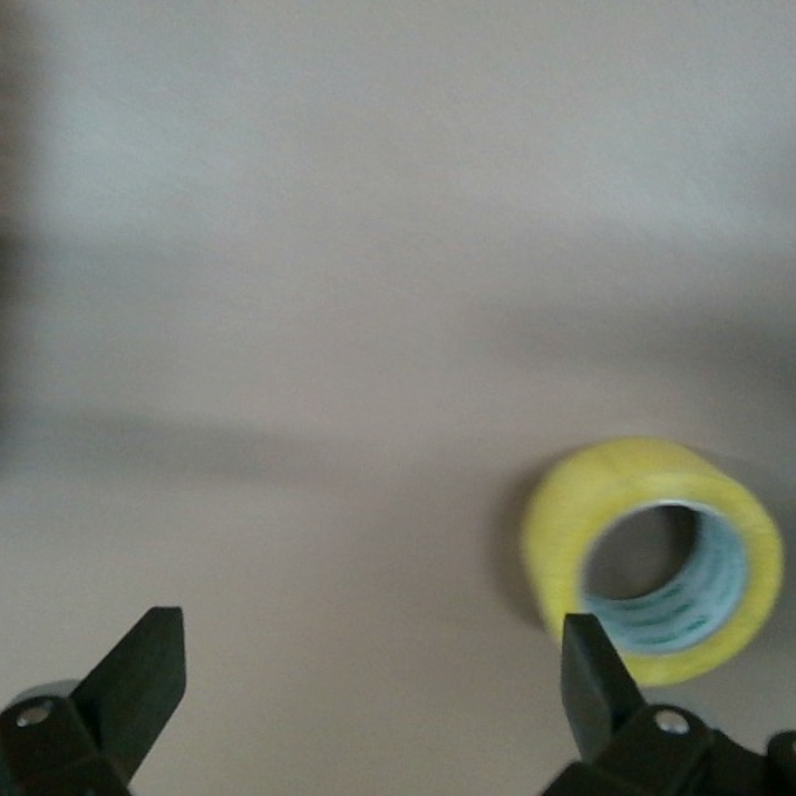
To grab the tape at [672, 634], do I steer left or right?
right
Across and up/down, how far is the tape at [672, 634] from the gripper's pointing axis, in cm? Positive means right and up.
[13.6, -6.3]
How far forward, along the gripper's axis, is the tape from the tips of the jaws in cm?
14.3
